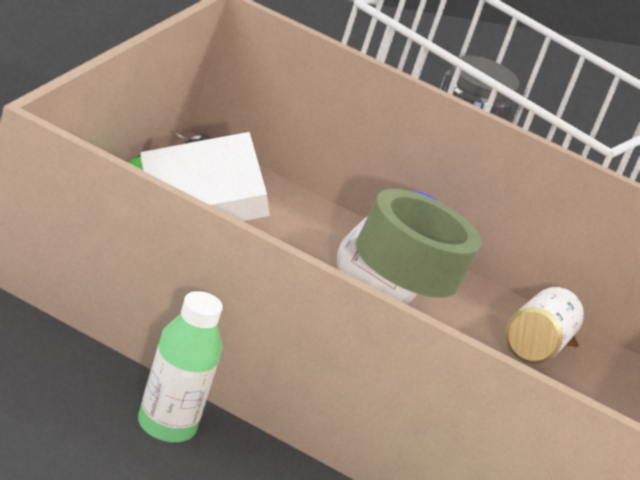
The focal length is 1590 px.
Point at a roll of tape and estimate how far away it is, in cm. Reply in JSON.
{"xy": [413, 250], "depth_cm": 138.7}
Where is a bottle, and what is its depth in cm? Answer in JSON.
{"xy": [183, 370], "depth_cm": 125.6}
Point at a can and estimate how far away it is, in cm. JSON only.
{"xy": [544, 325], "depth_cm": 144.3}
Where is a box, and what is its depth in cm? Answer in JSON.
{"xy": [214, 174], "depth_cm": 145.2}
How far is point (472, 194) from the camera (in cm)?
161.7
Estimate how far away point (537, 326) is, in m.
1.45
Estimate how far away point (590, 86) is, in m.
2.16
